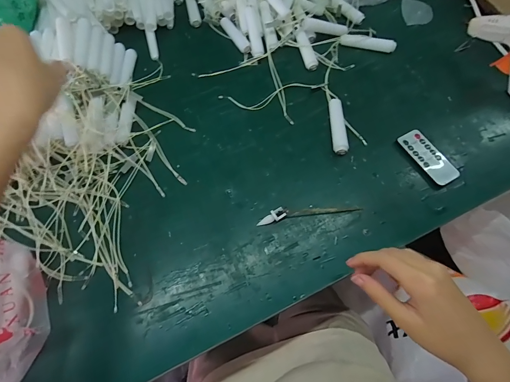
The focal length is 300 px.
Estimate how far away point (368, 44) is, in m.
0.498
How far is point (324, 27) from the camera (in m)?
0.501
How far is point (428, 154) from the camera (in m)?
0.404
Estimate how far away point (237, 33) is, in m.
0.513
